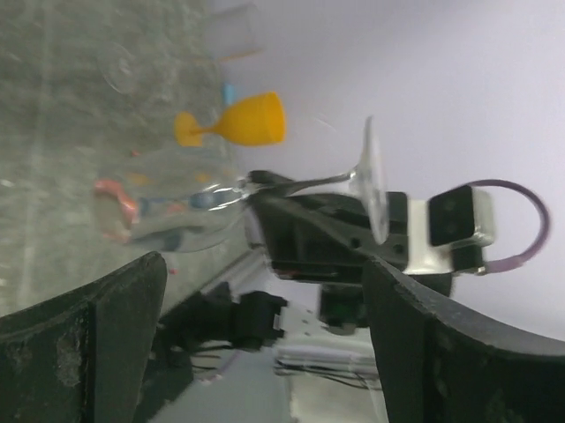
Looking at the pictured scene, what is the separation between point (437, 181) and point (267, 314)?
1.362 feet

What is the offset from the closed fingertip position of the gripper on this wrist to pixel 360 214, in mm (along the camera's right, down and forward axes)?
(61, -16, 114)

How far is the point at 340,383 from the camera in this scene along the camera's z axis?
903 millimetres

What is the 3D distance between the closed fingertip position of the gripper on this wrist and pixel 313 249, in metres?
0.121

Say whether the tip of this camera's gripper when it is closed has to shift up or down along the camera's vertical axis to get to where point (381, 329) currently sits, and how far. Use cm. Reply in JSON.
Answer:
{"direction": "down", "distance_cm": 1.9}

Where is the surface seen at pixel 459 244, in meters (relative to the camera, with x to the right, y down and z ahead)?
(0.125, 0.023, 0.269)

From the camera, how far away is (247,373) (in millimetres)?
772

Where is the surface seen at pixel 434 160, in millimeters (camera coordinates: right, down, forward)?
(289, -96, 724)

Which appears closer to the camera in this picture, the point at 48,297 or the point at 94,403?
the point at 94,403

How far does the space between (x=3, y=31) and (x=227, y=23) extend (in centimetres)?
50.1

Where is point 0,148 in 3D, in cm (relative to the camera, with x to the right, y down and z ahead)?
(-27.1, -6.1, 36.0)

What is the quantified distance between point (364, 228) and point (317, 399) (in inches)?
32.02

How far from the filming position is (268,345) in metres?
0.566

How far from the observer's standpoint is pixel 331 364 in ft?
2.889

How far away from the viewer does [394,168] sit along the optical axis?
29.59 inches

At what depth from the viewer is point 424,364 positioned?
86mm

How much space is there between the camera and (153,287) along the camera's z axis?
13.3 cm

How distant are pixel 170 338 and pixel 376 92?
56.8 centimetres

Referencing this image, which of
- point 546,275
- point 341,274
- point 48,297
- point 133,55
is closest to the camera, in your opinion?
point 341,274

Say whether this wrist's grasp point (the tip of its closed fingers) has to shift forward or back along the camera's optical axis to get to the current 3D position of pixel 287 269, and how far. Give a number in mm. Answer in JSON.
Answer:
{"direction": "forward", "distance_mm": 131}

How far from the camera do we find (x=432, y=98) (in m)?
0.703

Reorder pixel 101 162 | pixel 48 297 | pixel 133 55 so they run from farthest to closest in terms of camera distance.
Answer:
pixel 133 55 → pixel 101 162 → pixel 48 297

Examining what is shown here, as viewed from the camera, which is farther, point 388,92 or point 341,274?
point 388,92

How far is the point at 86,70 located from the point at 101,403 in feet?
1.559

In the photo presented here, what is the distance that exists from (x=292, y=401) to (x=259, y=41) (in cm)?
85.4

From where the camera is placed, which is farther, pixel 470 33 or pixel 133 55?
pixel 470 33

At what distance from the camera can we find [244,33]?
31.11 inches
